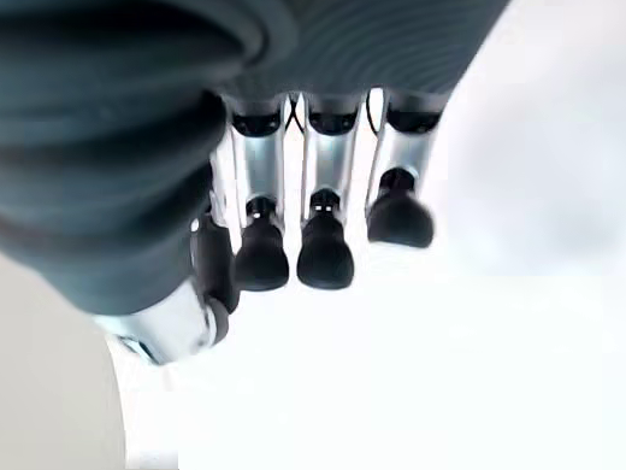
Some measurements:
Camera-wise, the point at (185, 340) or the point at (240, 74), which is closer?

Looking at the point at (185, 340) and the point at (240, 74), what sits nearer the lens is the point at (240, 74).

What is the distance between the camera and the point at (165, 312)?

From the lens, the point at (165, 312) is about 9.3 cm away.

What distance separates the point at (119, 277) from the point at (300, 277)?

The distance of the point at (119, 277) from the point at (300, 277) is about 6.5 cm.

Please tell me the depth of the point at (193, 330) as seen from the camera.

From where the picture was taken, the point at (193, 330) is about 10.9 cm away.

How far off is the point at (119, 277) from whoever took this picture?

Looking through the camera, the point at (119, 277) is about 7.2 cm away.

Depth reading at the point at (300, 277)?

The scene depth at the point at (300, 277) is 12.7 cm.

is the point at (129, 333) further away than 5 cm from cam

Yes

